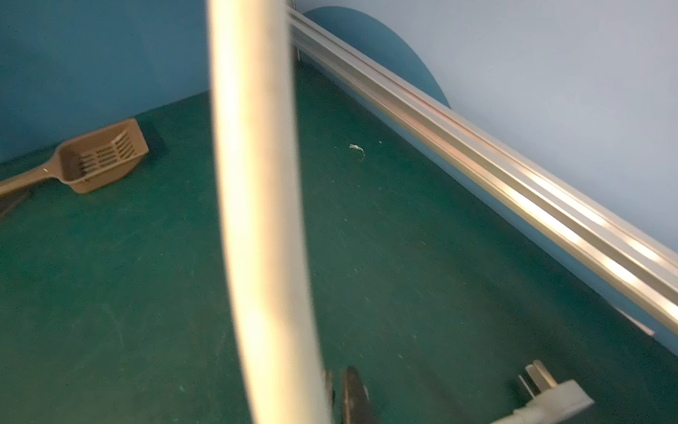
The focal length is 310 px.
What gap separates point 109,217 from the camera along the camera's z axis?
351 millimetres

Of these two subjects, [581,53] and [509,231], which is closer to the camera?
[581,53]

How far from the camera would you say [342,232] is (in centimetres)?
33.9

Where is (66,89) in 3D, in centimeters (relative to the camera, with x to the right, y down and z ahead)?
(-39.1, -16.3, 43.4)

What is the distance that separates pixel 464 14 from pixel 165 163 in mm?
391

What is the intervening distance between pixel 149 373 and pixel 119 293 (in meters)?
0.09

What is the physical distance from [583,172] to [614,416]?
18.3 cm

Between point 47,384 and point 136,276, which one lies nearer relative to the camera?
point 47,384

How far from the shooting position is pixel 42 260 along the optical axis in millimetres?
314

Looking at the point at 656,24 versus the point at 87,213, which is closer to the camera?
the point at 656,24

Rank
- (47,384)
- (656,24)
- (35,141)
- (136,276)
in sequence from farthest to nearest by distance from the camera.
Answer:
(35,141)
(136,276)
(47,384)
(656,24)

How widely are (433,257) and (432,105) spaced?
0.489 feet

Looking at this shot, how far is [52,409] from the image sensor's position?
0.750 feet

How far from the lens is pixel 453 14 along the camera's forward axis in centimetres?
32.3

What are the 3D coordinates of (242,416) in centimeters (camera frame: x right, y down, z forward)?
(-7.3, 14.5, 22.9)

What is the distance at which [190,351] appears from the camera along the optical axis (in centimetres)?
25.7

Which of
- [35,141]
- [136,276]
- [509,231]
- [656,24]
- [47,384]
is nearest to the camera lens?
[656,24]

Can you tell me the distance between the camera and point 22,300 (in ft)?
0.94

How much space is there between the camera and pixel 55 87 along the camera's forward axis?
1.397ft

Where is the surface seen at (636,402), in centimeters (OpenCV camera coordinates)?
(22.8, 13.6, 23.9)

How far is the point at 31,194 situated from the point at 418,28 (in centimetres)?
50.6

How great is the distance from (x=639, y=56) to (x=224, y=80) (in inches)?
11.93

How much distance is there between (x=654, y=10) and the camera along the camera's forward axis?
0.21 metres
